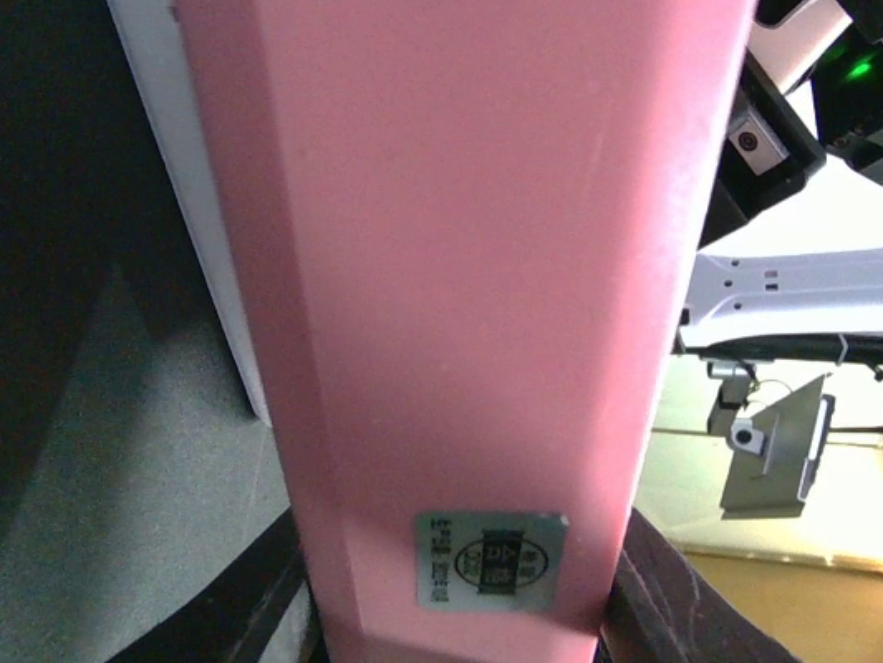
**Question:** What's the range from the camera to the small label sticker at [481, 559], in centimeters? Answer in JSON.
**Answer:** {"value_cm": 6.5}

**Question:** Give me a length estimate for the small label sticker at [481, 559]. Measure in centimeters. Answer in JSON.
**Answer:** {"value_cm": 1.4}

